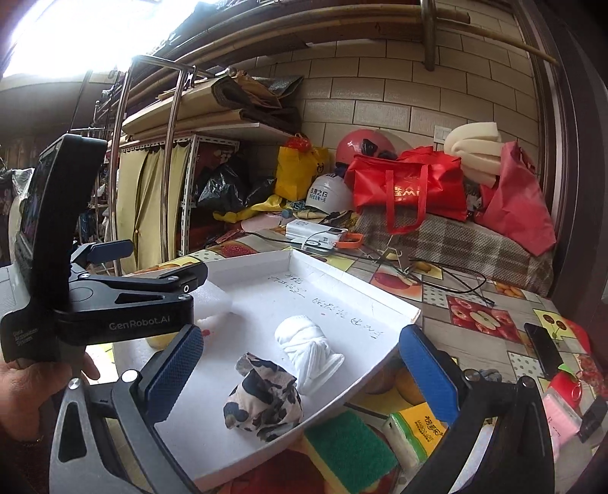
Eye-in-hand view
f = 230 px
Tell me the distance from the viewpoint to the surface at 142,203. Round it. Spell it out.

One hundred thirteen centimetres.

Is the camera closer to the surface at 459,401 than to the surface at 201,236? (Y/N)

Y.

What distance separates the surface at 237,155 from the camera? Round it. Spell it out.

One hundred six centimetres.

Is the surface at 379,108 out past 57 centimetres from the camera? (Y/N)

Y.

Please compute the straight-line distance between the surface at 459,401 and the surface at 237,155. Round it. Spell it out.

One hundred twenty-one centimetres.

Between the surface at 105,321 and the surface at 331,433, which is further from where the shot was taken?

The surface at 331,433.

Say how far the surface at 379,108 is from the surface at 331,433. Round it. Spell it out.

One hundred sixteen centimetres.

